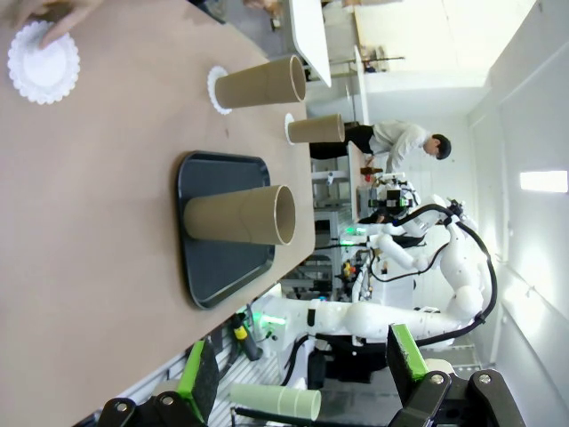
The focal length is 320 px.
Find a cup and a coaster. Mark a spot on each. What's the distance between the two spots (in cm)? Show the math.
Cup: pixel (258, 215), depth ≈ 42.2 cm
Coaster: pixel (44, 76), depth ≈ 23.5 cm
Difference across the image ≈ 25.6 cm
Depth difference = 42.2 - 23.5 = 18.7 cm
Straight-line distance = sqrt(difference across the image^2 + depth difference^2) = sqrt(25.6^2 + 18.7^2) = 31.7 cm
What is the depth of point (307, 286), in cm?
264.9
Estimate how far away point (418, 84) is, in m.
3.309
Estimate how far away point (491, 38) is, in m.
3.035
